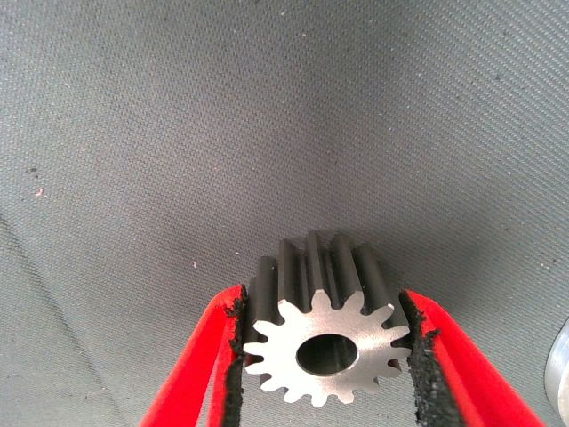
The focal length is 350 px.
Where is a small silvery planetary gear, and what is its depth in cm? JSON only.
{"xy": [326, 325], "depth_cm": 7.5}
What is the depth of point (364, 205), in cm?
9.0
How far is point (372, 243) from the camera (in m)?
0.095
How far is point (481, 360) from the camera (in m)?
0.065
